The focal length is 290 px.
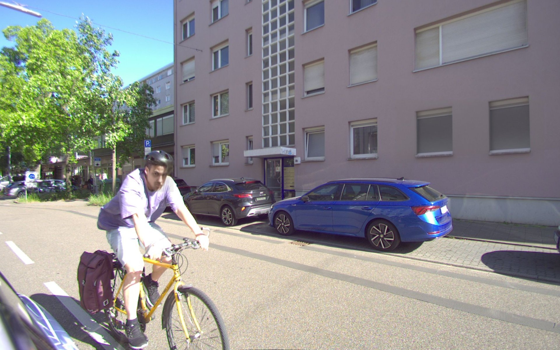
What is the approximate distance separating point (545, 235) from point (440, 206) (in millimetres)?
3218

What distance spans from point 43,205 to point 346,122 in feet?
66.5

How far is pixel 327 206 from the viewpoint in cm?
683

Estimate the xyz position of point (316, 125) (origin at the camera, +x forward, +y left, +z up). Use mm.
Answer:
(12302, -1711, 2005)

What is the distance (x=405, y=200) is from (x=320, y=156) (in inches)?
264

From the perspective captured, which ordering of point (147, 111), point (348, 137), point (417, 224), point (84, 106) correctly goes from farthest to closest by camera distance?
1. point (147, 111)
2. point (84, 106)
3. point (348, 137)
4. point (417, 224)

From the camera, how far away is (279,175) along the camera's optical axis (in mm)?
15558

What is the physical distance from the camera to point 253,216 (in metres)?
9.39

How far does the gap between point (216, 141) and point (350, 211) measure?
39.8 ft

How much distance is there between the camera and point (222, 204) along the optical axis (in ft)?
31.1

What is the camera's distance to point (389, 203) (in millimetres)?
6010

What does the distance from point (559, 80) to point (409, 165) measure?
13.7ft

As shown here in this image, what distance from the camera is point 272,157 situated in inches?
557

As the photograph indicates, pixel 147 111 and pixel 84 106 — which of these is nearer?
pixel 84 106

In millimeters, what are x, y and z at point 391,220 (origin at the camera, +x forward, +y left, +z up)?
(6025, -2392, -924)

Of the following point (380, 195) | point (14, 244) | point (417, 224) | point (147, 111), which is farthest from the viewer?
point (147, 111)

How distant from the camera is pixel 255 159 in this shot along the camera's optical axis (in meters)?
14.7

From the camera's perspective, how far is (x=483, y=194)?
8.44 metres

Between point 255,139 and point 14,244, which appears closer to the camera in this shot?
point 14,244

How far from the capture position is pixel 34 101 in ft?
72.2

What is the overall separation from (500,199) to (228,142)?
40.3 ft

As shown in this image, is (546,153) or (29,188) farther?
(29,188)

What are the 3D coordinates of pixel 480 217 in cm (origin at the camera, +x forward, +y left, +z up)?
(851, -600, -123)
